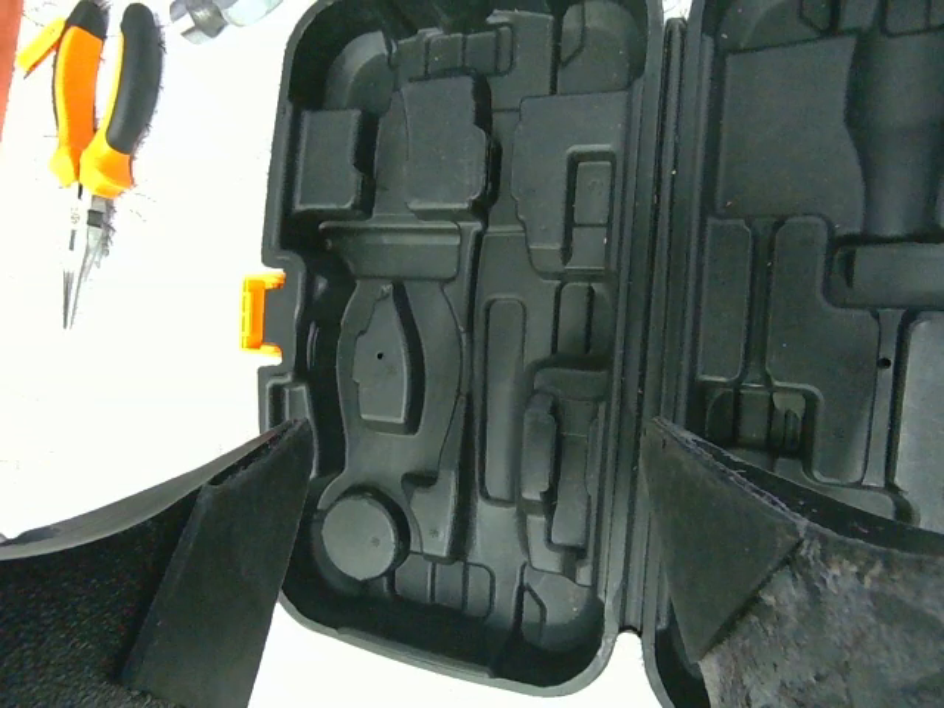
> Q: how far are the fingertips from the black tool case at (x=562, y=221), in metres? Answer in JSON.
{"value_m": 0.087}
